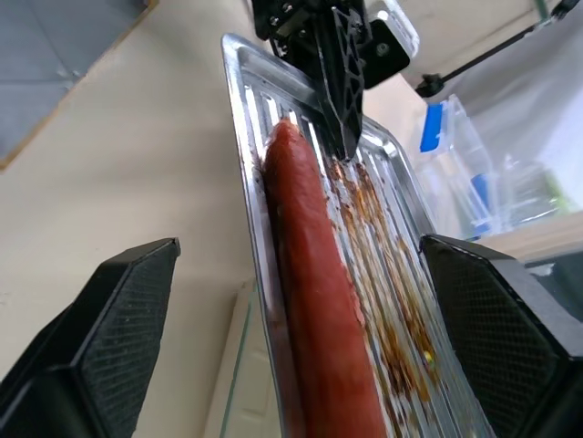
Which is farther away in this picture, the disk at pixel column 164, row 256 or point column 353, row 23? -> The camera can't see the disk from here.
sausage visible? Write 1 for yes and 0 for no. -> 1
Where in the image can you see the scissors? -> I can't find the scissors in this picture.
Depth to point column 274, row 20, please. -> Somewhere near 191 mm.
